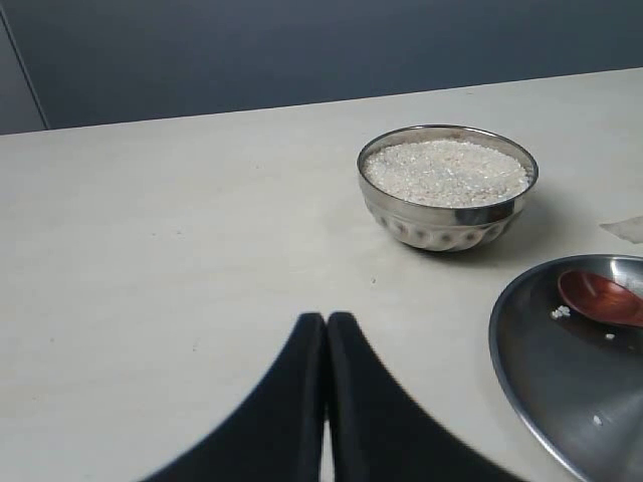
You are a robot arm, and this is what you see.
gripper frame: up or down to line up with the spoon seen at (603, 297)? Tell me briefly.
Move down.

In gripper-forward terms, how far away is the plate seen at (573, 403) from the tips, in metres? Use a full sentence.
The axial distance from the jaws to the plate seen at (573, 403) is 0.130 metres.

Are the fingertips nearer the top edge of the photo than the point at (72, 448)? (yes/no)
Yes.

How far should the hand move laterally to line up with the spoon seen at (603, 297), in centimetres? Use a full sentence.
Relative to the jaws, the side-to-side position of the spoon seen at (603, 297) is 19.1 centimetres to the right.

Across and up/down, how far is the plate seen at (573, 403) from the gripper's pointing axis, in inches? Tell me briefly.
Move 5.6 inches to the right and 5.0 inches down.

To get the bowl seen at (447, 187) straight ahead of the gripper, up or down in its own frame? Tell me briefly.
It's down in the gripper's frame.

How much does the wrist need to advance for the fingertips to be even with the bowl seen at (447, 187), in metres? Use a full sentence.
The gripper's remaining advance to be level with the bowl seen at (447, 187) is 0.256 metres.

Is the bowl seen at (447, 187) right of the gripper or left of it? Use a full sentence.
To line up with the bowl seen at (447, 187), the gripper must shift right.

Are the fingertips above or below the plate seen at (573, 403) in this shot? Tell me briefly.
The fingertips appear above the plate seen at (573, 403) in the shot.

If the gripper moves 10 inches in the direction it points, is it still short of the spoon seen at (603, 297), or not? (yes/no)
No

